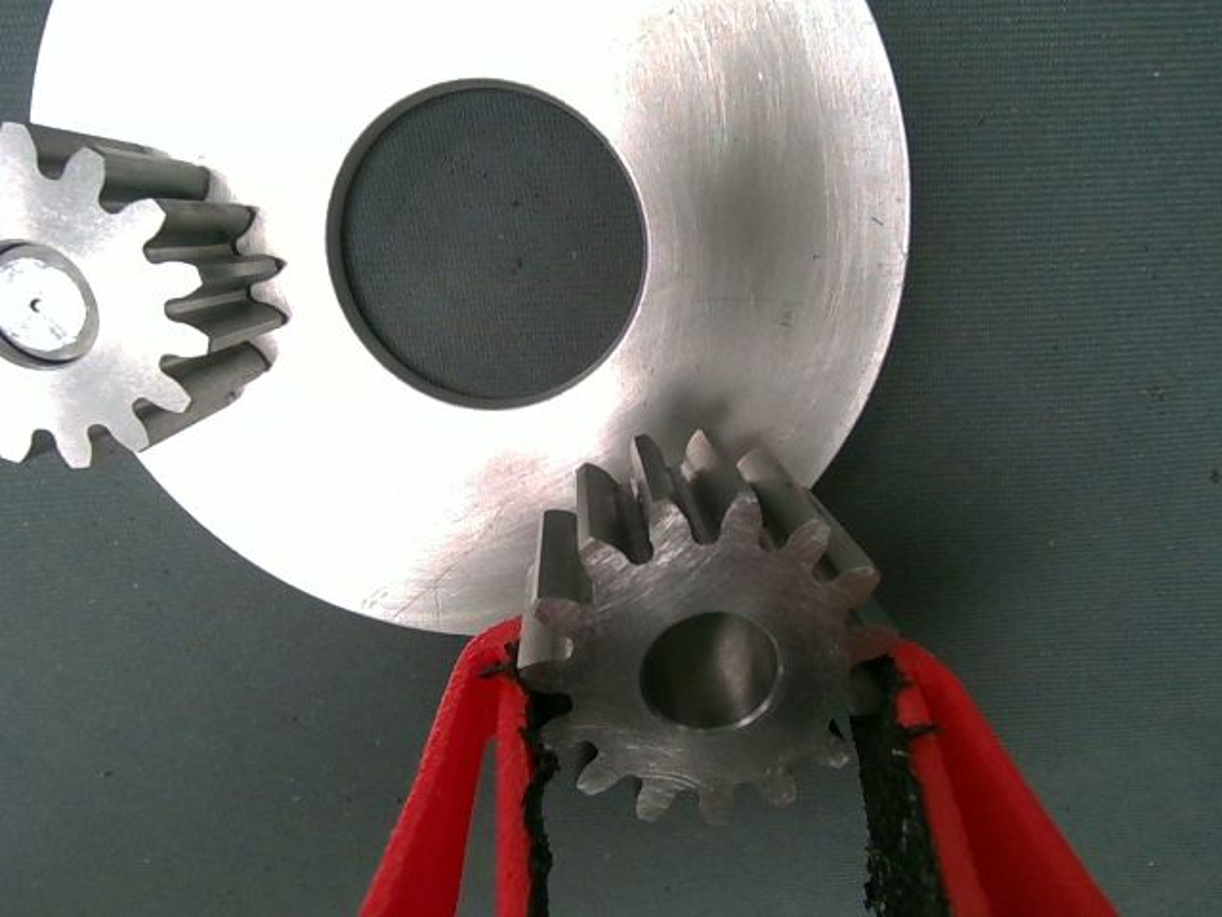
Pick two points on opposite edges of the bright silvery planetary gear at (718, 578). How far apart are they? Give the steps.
Actual size ≈ 4.8 cm
Endpoints: (651, 818), (755, 450)
Size in pixels = √((755 − 651)² + (818 − 450)²) = 382 px
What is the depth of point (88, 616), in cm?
13.8
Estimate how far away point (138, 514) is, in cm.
13.2
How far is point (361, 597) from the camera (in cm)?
13.6
